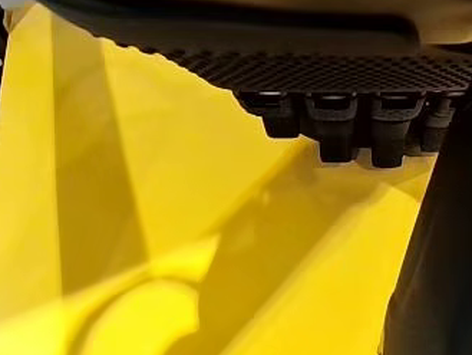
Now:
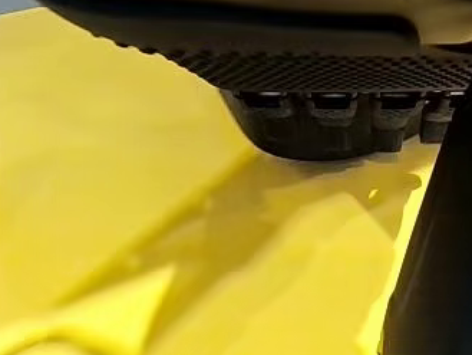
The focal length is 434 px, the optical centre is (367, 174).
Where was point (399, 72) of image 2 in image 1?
on the gripper
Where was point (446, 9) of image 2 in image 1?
on the gripper
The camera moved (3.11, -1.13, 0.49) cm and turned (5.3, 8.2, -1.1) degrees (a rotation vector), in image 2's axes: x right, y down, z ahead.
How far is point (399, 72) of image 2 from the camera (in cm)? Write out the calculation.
Match in image 1: it moves with the camera, so can't triangulate
Depth ~ 7.7 cm
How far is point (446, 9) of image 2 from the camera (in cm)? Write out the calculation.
Match in image 1: it moves with the camera, so can't triangulate
Depth ~ 5.9 cm
